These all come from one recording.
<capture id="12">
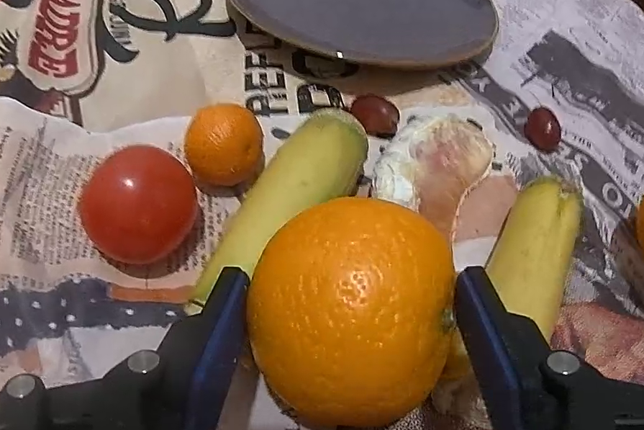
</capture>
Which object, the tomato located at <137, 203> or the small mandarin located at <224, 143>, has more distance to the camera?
the small mandarin

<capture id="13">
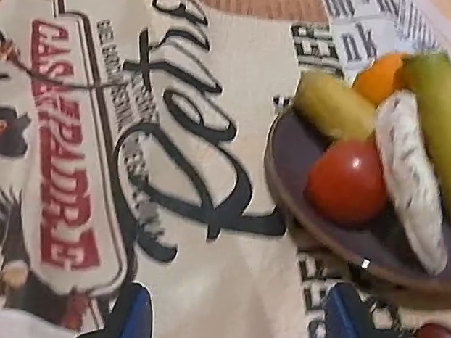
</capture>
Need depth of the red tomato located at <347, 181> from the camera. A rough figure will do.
24 centimeters

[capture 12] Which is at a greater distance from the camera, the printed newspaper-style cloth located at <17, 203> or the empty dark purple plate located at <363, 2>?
the empty dark purple plate

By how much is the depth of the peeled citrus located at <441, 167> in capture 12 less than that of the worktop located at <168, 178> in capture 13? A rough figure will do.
7 centimeters

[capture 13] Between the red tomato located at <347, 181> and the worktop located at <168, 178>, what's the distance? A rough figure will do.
11 centimeters

